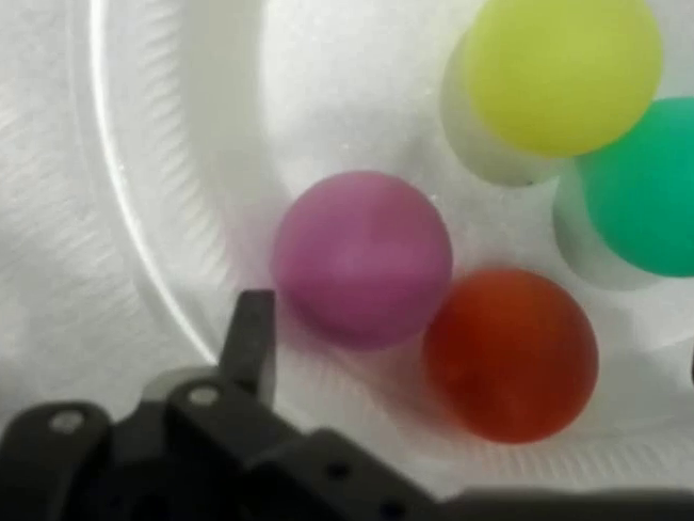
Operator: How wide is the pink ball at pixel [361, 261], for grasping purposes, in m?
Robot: Approx. 0.038 m
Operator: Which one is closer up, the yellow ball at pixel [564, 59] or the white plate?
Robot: The yellow ball
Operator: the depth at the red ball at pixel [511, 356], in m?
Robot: Approx. 0.164 m
